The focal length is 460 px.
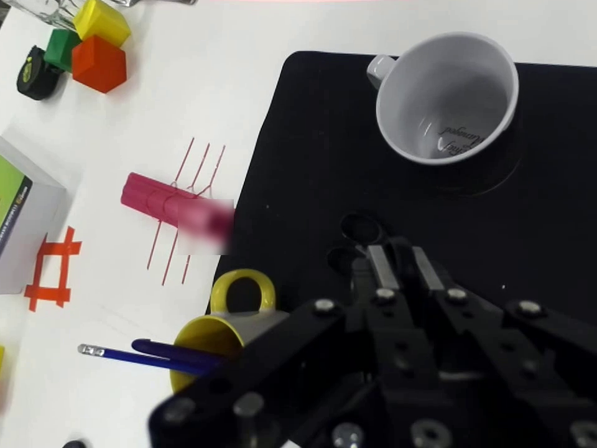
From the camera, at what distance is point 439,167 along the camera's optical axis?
0.948ft

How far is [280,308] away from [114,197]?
30.7 centimetres

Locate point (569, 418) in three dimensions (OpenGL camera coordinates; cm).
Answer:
(4.6, -3.3, -7.4)

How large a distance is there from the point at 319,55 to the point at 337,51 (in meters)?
0.020

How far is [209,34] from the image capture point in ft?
1.877

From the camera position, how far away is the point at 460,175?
12.01 inches

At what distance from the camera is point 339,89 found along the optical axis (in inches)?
17.62

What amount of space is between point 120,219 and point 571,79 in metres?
0.516

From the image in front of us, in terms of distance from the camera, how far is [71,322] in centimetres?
60.7

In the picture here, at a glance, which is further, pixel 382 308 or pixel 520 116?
pixel 520 116

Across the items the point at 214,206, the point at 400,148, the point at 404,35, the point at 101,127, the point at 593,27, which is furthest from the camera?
the point at 101,127

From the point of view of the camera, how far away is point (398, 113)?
33.4 centimetres

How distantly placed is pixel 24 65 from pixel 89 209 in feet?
0.990

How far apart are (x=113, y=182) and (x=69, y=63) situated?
8.04 inches

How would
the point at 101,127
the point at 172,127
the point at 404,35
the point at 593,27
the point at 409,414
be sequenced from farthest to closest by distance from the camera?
the point at 101,127 > the point at 172,127 > the point at 404,35 > the point at 593,27 > the point at 409,414

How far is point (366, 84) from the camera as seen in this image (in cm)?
43.3

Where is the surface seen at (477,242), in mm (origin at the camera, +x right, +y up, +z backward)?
(143, -15, -354)

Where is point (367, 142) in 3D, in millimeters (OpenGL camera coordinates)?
(64, 77, -421)

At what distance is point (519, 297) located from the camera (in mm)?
333

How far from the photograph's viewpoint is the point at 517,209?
1.128 feet

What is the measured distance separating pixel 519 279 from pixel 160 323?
379 millimetres

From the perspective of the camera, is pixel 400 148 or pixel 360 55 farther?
pixel 360 55
